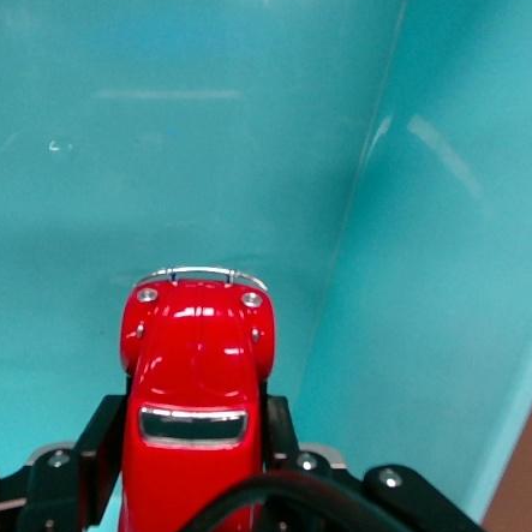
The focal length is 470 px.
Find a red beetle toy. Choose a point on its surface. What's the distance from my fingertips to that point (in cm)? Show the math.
Where the fingertips would meet: pixel (197, 420), depth ~ 16.4 cm
Red beetle toy: pixel (196, 330), depth ~ 13.4 cm
Ahead = object depth - fingertip depth = 13.4 - 16.4 = -3.0 cm
Right of the fingertips ~ 0.2 cm
Down from the fingertips ~ -3.7 cm
Distance = sqrt(ahead**2 + right**2 + down**2) = sqrt((-3.0)**2 + 0.2**2 + (-3.7)**2) = 4.8 cm
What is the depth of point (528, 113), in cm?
12.3
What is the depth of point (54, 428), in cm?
21.4
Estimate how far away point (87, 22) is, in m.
0.17
